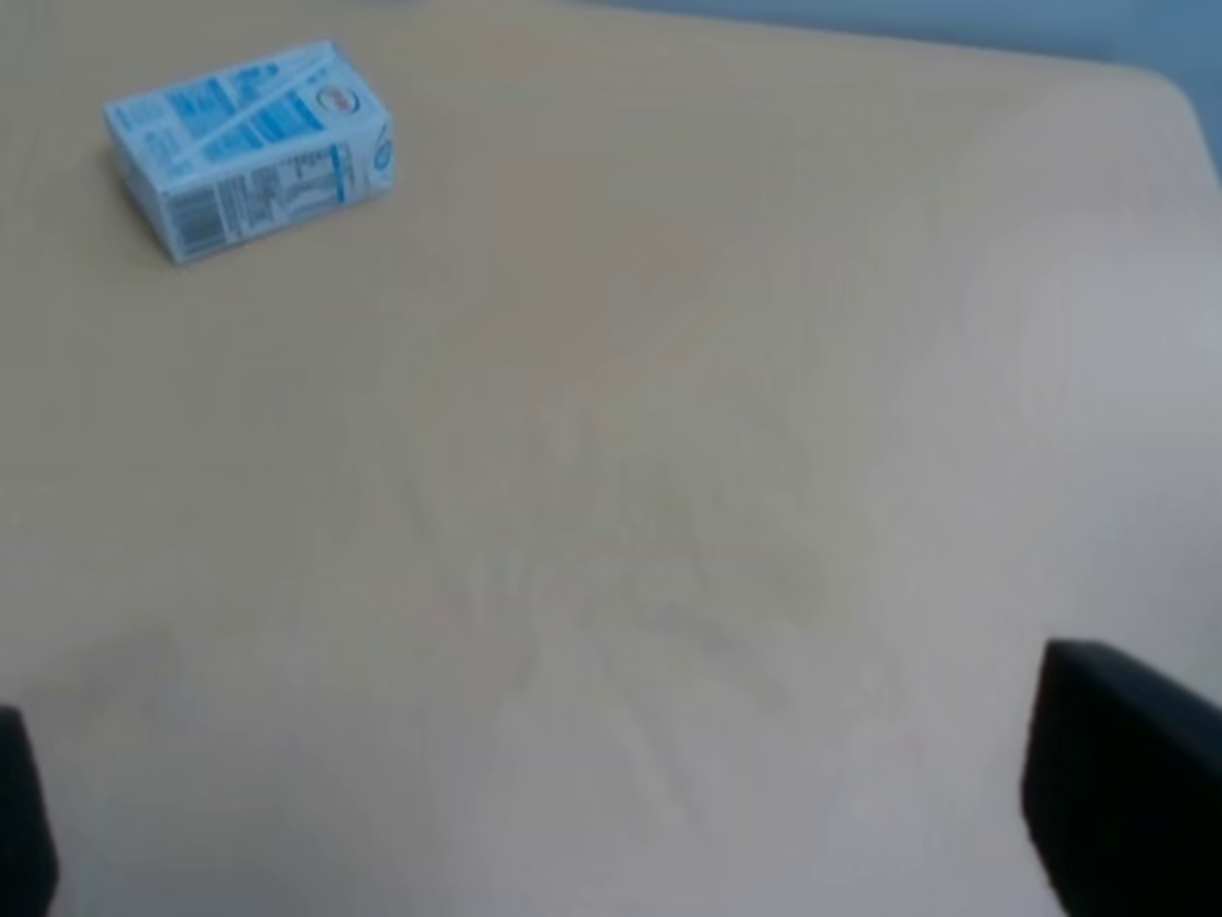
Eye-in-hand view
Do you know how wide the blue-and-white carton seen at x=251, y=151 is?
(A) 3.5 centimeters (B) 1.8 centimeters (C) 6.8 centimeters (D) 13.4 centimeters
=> (C) 6.8 centimeters
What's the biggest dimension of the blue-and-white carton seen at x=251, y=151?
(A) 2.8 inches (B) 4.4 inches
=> (B) 4.4 inches
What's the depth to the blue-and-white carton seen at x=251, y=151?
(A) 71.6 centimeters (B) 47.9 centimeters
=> (B) 47.9 centimeters
